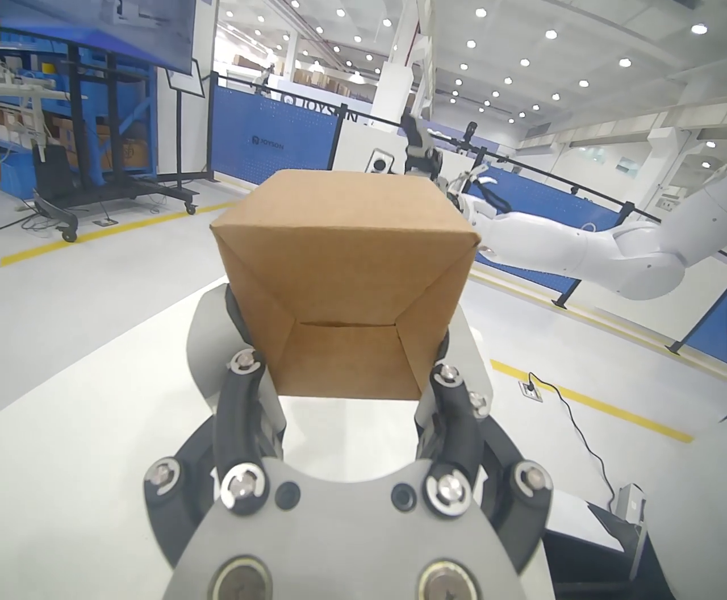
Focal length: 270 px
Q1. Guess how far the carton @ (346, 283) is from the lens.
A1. Maybe 3.7in.

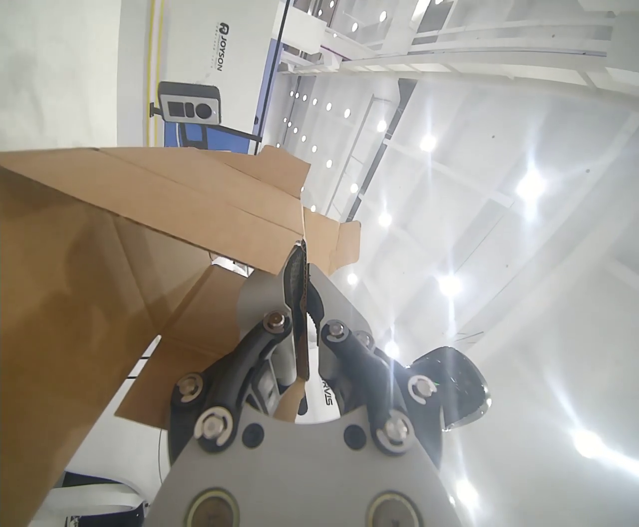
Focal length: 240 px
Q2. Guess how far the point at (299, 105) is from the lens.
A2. Maybe 293.5in.

